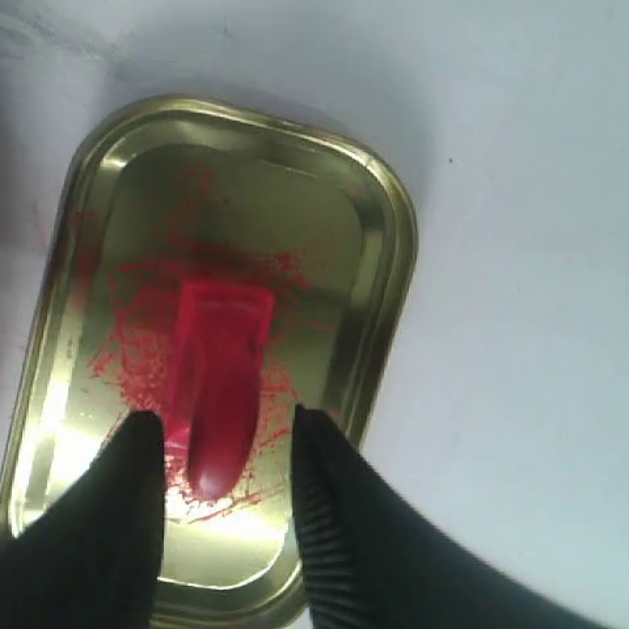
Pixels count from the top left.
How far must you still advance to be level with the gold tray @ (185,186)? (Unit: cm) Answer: 5.6 centimetres
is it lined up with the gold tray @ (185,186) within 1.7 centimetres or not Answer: no
